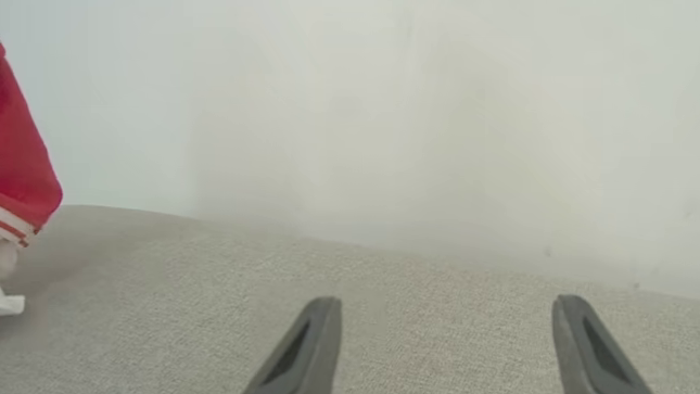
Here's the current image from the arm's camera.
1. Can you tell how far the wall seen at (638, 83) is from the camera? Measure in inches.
15.5
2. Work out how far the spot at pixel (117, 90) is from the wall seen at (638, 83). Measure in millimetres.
585
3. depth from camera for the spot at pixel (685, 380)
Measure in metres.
0.243
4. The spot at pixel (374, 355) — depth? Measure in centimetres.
28.7
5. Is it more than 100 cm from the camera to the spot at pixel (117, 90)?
No.
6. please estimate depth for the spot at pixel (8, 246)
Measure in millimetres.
381
